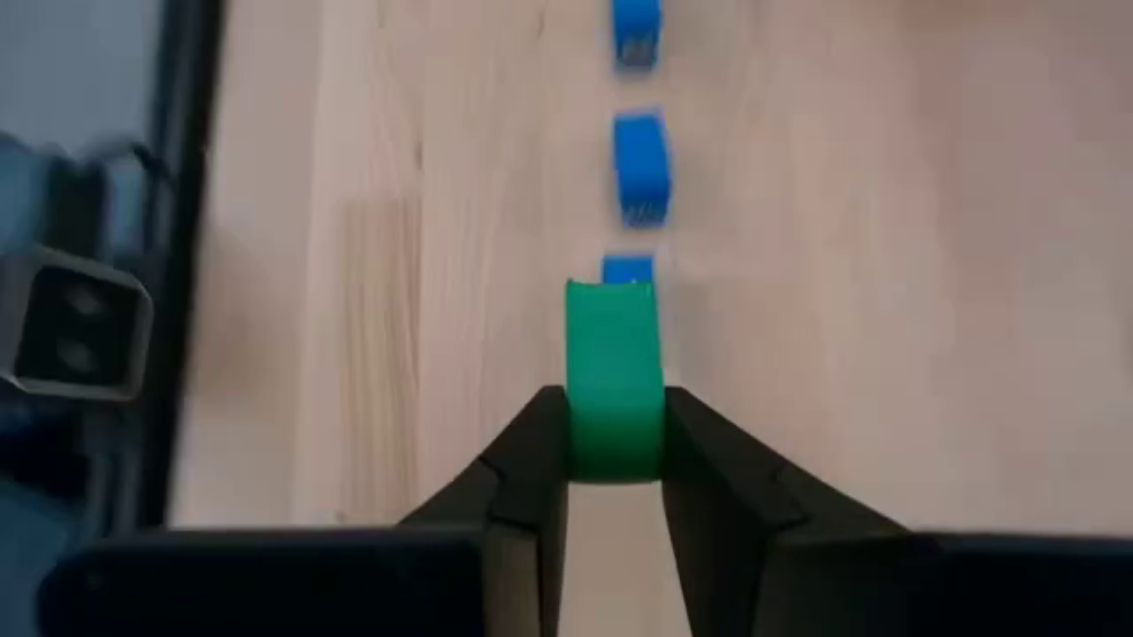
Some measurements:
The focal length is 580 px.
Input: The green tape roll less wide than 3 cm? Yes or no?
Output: yes
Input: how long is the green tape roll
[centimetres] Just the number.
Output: 3.5
